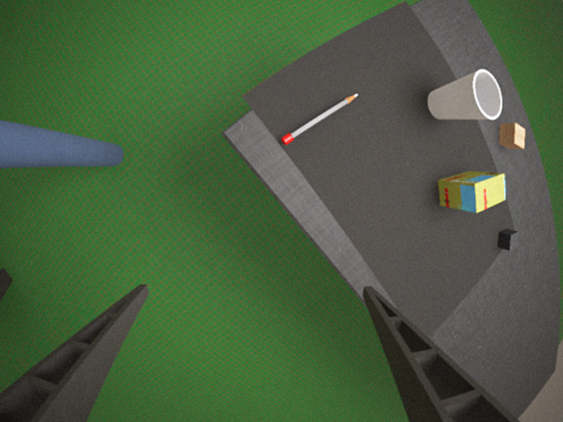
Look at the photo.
Prompt: At what distance from the camera does the block at (507,239) appear? Tell me briefly.
Response: Somewhere near 445mm.

Prompt: Which of these is closer to the viewer: the surface at (28,320) or the box at (472,191)? Tell me briefly.
Response: The box at (472,191) is nearer the lens.

Prompt: What is the distance between the camera and the surface at (268,327)? Tell me briefly.
Response: Depth: 1229mm.

Prompt: I'd like the distance from the camera to the surface at (147,253). Tell me briefly.
Response: Depth: 1062mm.

